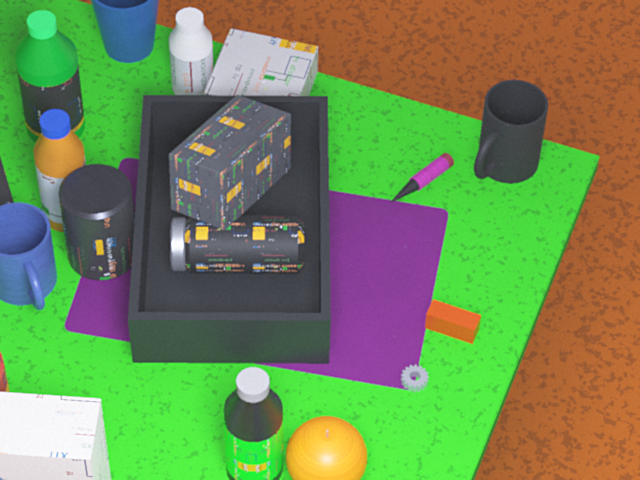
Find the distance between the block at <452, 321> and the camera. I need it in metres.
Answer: 1.96 meters.
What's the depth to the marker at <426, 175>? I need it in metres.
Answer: 2.09 meters.
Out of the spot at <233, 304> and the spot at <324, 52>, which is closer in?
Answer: The spot at <233, 304>.
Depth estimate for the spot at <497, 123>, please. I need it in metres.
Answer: 2.04 meters.
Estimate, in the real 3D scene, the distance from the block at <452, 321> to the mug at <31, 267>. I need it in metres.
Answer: 0.43 meters.
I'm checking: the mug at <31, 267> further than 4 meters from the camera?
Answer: No.
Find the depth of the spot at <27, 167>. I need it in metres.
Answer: 2.11 meters.
